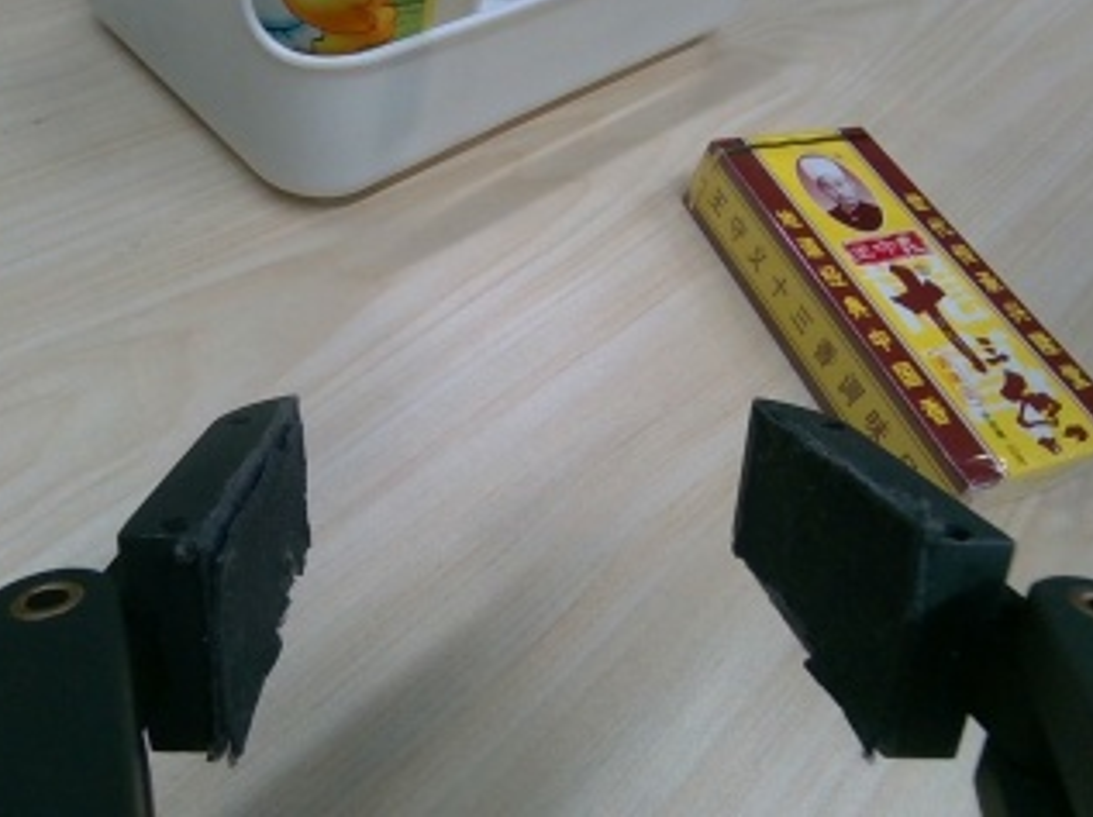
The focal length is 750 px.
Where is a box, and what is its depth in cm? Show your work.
Position in the image: (922, 349)
Edge pixels: (729, 139), (1034, 477)
Span in the image = √((1034 - 729)² + (477 - 139)²) = 455 px
True span ≈ 12.0 cm
Depth = focal length × true span / span in the image = 750 × 12.0 / 455 = 19.8 cm
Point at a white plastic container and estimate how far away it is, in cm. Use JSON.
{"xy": [329, 118], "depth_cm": 18.2}
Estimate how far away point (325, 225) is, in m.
0.21
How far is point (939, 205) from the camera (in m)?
0.26
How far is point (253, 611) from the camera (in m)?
0.08
